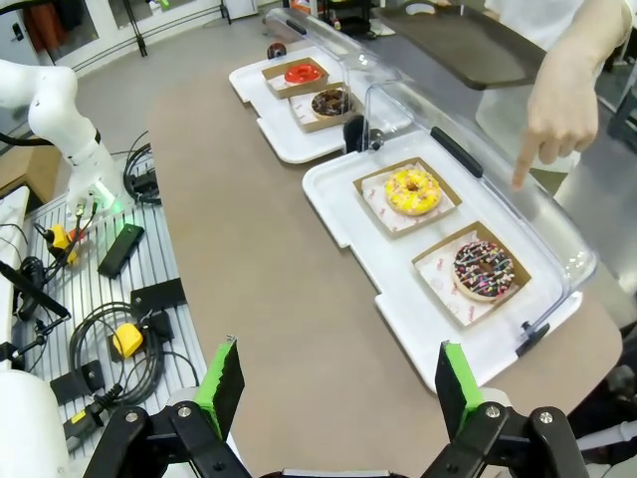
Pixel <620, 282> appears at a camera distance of 1.40 metres.
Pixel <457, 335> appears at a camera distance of 0.47 metres.
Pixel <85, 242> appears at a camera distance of 0.82 metres.
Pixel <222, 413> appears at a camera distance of 0.11 metres.
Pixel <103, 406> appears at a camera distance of 0.55 metres.
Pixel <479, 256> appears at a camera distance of 0.50 metres.
